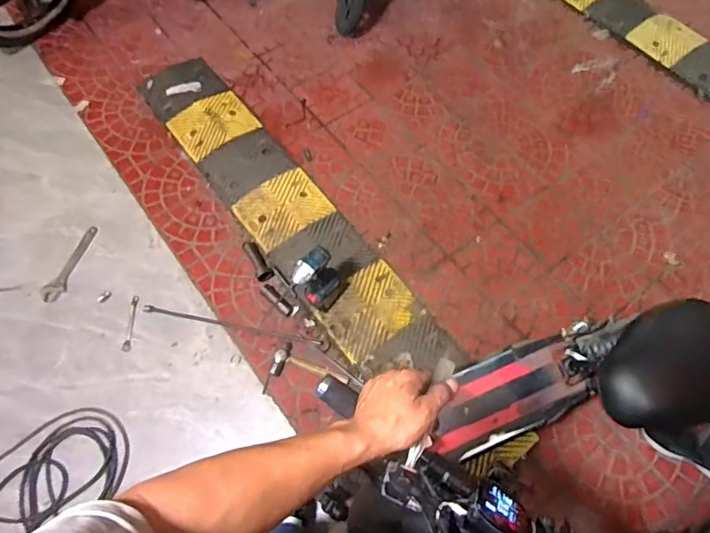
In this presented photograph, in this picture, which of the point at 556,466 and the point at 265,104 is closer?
the point at 556,466

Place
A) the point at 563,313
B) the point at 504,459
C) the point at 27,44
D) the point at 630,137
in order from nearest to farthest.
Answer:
the point at 504,459 → the point at 563,313 → the point at 630,137 → the point at 27,44

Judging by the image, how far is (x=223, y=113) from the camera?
2.023 meters

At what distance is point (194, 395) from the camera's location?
156.3 cm

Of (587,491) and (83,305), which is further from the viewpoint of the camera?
(83,305)

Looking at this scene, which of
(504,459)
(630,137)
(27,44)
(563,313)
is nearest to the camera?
(504,459)

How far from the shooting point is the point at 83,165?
1990mm

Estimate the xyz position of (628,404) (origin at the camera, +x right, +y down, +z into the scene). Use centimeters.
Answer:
(50.9, 25.7, 93.7)

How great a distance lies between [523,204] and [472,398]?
83.1 cm

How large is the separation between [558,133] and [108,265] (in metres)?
1.741

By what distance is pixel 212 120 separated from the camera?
1.996 meters

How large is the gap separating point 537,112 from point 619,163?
37.9 cm

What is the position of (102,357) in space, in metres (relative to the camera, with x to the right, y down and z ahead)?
(-0.792, 0.286, 1.647)

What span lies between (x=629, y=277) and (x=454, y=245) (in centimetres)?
59.2

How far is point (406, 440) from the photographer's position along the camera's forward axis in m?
0.570

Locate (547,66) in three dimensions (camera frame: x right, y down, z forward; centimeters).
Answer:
(82.1, -85.3, 216.4)

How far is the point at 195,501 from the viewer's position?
438 millimetres

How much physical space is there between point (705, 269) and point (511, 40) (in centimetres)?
124.2

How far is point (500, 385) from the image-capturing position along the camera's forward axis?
1.334 m

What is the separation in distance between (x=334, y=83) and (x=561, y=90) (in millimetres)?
941

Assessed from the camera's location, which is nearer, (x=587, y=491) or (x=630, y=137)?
(x=587, y=491)

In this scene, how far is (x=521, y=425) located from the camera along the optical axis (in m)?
1.323

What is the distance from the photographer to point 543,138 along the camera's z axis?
6.586 feet
